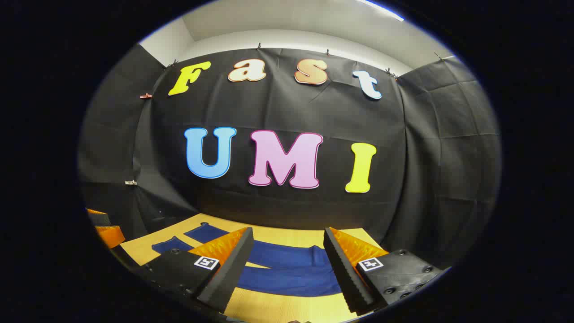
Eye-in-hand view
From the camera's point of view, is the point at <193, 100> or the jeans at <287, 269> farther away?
the point at <193, 100>
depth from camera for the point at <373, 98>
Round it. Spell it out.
seventy-three centimetres
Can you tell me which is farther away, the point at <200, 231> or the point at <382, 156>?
the point at <382, 156>
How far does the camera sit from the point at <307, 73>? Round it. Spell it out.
seventy-two centimetres
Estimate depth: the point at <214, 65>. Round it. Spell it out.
sixty-six centimetres
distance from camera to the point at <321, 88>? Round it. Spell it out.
seventy-two centimetres
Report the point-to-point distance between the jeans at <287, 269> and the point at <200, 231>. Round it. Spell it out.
forty-five centimetres
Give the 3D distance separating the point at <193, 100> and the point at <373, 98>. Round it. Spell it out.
one hundred sixteen centimetres
